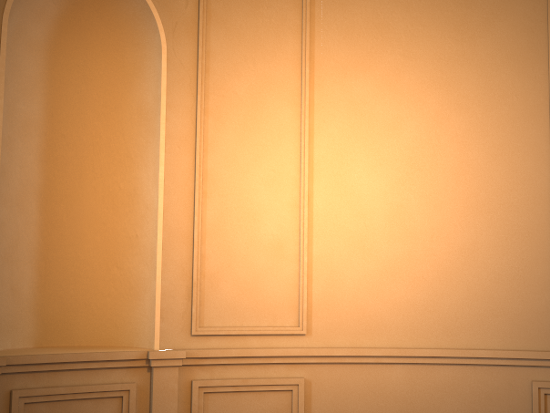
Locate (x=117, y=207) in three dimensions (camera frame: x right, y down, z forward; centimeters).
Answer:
(-97, 1, 505)

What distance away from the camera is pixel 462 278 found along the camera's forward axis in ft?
16.4

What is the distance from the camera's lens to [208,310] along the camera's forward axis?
4867 mm

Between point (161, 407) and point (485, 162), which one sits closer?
point (161, 407)

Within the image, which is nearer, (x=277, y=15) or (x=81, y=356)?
(x=81, y=356)

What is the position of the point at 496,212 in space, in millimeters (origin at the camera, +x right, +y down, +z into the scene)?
(1384, 40, 4983)

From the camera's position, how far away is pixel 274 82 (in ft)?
16.7

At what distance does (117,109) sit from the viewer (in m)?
5.11

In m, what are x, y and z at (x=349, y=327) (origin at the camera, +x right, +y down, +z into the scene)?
(0.46, 0.75, 5.00)

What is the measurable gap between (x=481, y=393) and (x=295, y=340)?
3.88 feet

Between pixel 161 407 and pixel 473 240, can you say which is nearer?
pixel 161 407

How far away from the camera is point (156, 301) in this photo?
476 cm

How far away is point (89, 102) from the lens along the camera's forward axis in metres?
5.12

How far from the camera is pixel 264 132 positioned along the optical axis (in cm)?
505

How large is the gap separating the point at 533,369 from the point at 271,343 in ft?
5.24

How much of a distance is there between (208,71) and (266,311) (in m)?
1.52

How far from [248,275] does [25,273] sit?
4.31 feet

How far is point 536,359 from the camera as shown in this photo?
4.81m

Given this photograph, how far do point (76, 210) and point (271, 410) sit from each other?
5.62ft

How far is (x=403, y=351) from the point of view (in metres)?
4.94

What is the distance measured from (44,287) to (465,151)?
2.73 metres
